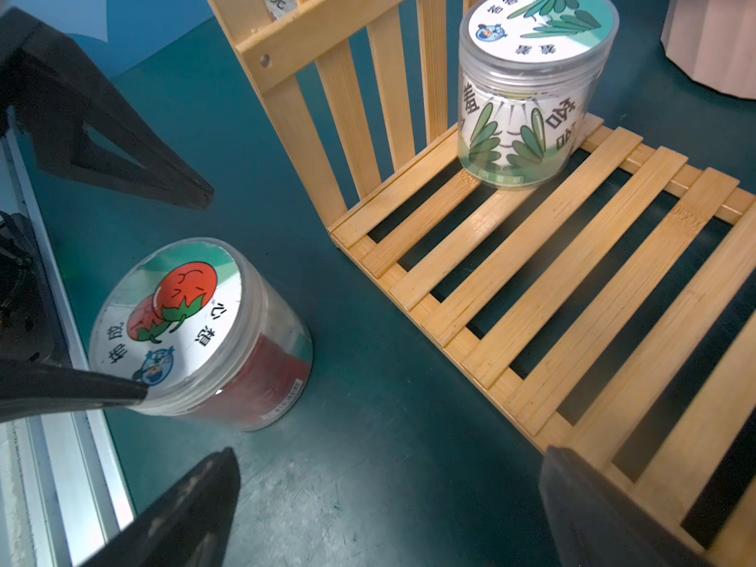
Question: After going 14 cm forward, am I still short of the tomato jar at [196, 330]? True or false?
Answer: false

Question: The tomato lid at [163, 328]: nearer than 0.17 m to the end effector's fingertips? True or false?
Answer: true

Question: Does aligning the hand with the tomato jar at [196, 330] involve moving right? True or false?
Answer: false

